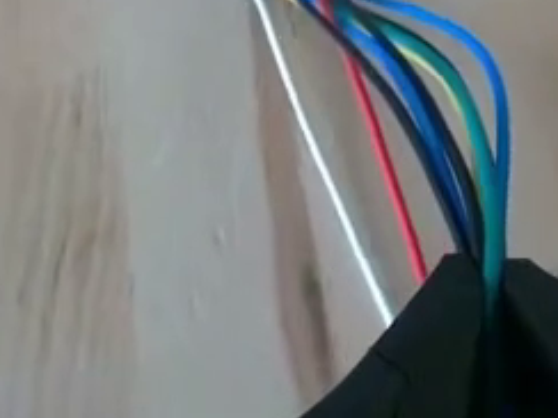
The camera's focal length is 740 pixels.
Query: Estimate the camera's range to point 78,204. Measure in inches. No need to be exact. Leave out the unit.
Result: 8
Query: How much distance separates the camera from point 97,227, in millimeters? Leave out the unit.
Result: 193
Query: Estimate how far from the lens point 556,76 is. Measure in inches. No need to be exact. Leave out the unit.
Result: 7
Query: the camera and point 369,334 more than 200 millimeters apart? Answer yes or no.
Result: No.
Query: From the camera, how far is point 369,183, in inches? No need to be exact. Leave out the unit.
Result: 7
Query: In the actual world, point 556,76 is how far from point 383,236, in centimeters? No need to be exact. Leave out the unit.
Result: 6
